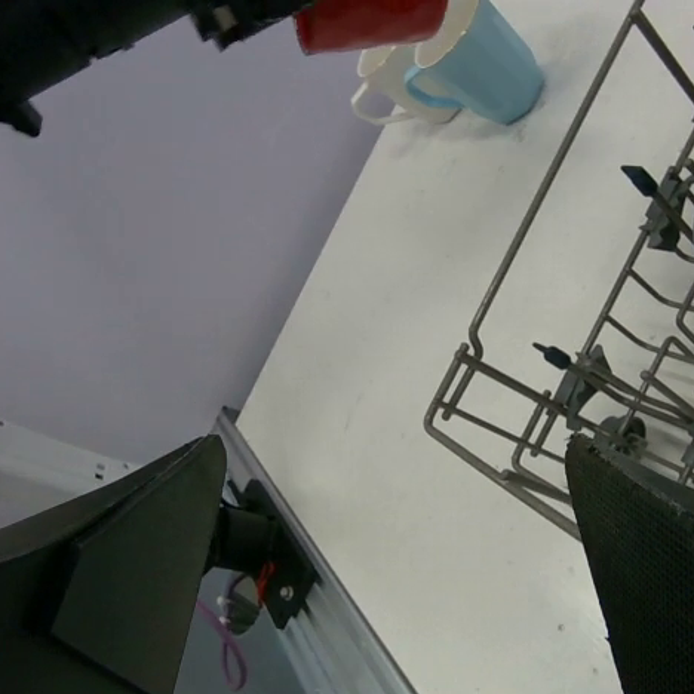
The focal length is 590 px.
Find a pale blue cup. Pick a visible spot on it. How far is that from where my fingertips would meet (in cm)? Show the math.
Where the fingertips would meet: pixel (391, 435), depth ≈ 14.9 cm
Pale blue cup: pixel (490, 73), depth ≈ 53.6 cm
Forward = object depth - fingertip depth = 53.6 - 14.9 = 38.7 cm
Right of the fingertips ≈ 8.7 cm
Down from the fingertips ≈ -28.7 cm
Distance = √(forward² + right² + down²) = √(38.7² + 8.7² + (-28.7)²) = 49.0 cm
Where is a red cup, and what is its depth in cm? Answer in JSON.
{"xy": [334, 25], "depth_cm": 32.9}
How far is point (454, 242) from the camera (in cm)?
59.5
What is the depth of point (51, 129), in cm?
66.6
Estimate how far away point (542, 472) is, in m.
0.42
